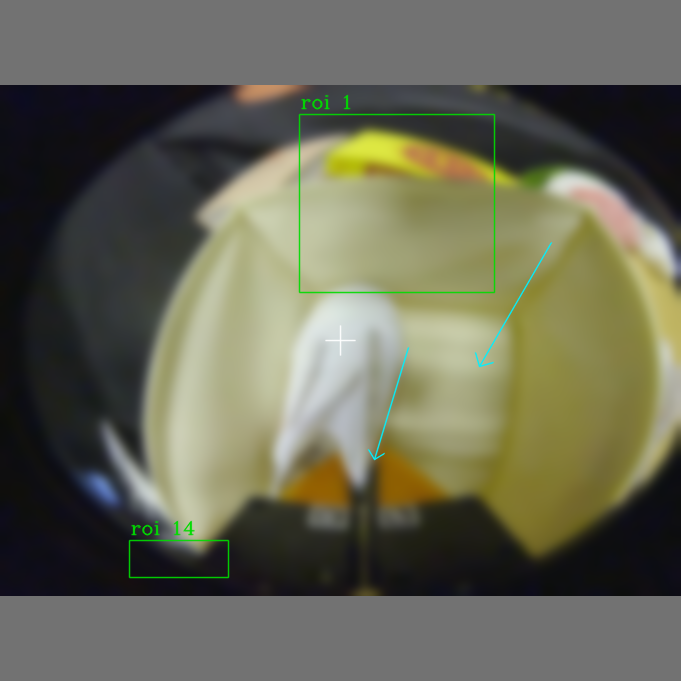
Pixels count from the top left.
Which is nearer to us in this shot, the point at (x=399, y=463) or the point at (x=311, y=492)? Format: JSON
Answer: {"value": "point at (x=311, y=492)"}
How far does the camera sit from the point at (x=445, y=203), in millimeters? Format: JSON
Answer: {"value_mm": 85}
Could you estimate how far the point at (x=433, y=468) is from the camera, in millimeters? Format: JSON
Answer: {"value_mm": 155}
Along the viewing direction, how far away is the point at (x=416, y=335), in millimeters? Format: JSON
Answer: {"value_mm": 200}
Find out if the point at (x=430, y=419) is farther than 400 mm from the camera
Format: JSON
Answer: {"value": false}
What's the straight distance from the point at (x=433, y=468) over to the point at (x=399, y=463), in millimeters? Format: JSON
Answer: {"value_mm": 82}
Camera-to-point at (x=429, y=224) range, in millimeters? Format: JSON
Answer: {"value_mm": 104}
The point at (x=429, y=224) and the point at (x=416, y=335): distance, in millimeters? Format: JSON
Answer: {"value_mm": 120}
